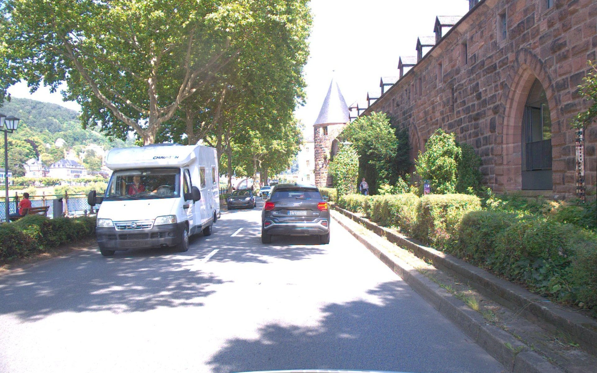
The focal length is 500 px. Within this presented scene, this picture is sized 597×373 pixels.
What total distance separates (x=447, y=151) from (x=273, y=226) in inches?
506

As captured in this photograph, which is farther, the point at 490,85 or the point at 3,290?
the point at 490,85

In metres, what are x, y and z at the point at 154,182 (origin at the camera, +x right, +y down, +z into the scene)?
(-4.55, -0.02, 15.30)

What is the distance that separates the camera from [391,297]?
7.14 m

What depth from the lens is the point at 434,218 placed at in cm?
913

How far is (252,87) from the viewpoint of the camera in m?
44.2

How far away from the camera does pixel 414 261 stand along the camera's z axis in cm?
886

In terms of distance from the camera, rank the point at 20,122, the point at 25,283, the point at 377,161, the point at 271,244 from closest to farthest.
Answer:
the point at 25,283
the point at 271,244
the point at 20,122
the point at 377,161

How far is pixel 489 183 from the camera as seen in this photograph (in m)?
22.6

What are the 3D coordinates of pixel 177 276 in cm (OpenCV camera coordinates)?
(-212, 150, 847)

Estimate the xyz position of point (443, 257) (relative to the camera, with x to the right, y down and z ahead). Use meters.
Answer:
(2.24, 1.13, 8.03)

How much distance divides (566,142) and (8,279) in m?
16.0

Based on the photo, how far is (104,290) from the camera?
7589mm

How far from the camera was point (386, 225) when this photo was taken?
14197 mm

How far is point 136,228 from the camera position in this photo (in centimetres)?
1147

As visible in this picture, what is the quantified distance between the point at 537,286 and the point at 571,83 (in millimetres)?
12973

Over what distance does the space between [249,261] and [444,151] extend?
48.4ft

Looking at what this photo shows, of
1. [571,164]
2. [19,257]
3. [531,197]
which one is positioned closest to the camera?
[19,257]

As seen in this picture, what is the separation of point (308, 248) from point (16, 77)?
2240 centimetres

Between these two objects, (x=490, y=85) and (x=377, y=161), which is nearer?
(x=490, y=85)

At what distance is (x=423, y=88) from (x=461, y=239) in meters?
26.1

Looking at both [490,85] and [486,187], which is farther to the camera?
[490,85]

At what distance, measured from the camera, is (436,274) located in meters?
7.64
